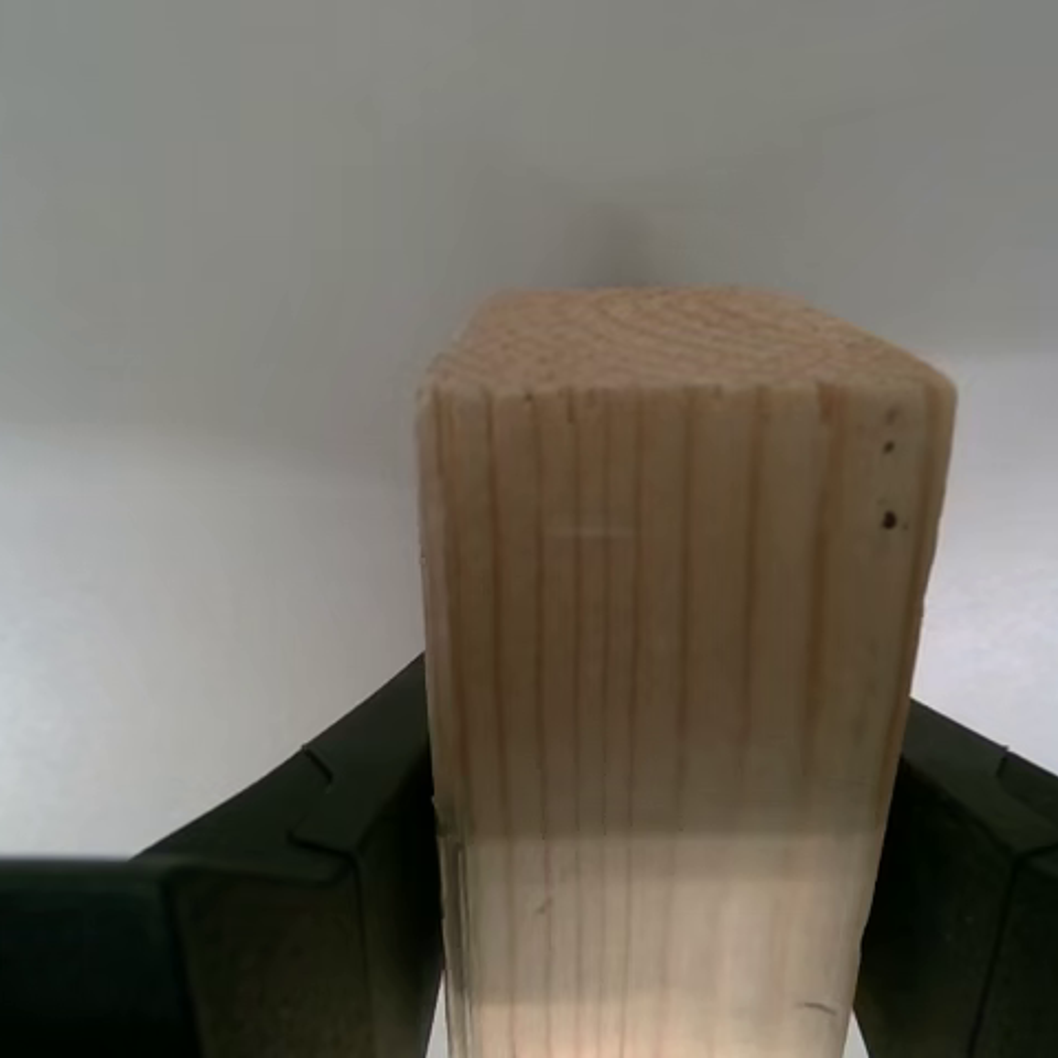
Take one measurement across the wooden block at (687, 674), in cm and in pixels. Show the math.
True span: about 3.4 cm
Edges: (430, 674), (909, 674)
Span in pixels = 909 - 430 = 479 px
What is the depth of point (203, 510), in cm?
14.0
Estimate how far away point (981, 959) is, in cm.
6.2
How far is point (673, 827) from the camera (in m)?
0.066
